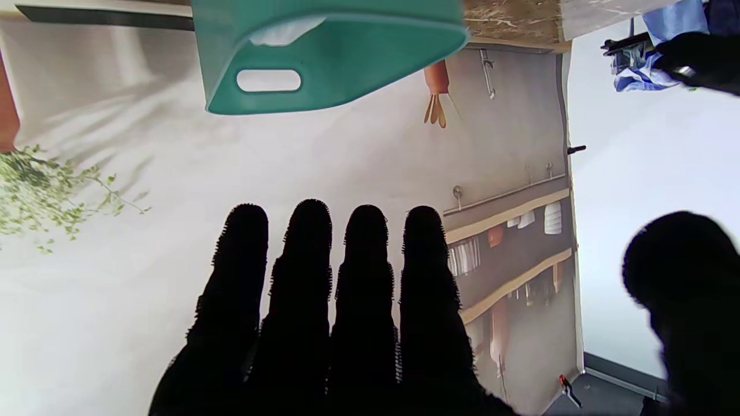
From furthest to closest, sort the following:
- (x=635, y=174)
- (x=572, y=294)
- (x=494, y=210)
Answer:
(x=635, y=174)
(x=572, y=294)
(x=494, y=210)

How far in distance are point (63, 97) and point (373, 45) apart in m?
0.387

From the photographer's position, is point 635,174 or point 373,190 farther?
point 635,174

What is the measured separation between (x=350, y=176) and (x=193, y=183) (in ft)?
0.901

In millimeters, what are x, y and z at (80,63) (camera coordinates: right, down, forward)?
(-352, -180, 392)

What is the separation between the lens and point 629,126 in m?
1.370

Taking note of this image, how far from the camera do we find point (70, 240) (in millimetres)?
404

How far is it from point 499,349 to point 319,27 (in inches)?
35.67

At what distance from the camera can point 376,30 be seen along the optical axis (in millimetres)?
304

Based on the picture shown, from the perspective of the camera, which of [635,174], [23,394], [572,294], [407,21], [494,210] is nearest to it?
[407,21]

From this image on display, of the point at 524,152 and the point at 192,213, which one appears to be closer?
the point at 192,213

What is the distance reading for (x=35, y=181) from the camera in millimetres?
375

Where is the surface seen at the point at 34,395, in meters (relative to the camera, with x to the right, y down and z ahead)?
(-0.407, 0.238, 0.386)

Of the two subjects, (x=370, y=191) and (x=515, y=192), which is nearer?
(x=370, y=191)

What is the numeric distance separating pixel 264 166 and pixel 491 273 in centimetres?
64.9

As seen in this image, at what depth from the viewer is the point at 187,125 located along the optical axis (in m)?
0.468

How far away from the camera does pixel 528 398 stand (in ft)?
3.176

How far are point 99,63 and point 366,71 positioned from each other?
35.2 cm

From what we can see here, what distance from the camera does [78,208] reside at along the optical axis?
15.94 inches

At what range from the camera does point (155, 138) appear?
44.8 centimetres

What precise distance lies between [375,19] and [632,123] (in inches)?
66.82

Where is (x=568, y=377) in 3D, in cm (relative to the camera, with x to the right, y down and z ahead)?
(73.7, 60.2, 110.0)

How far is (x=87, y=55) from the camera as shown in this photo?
39.6cm
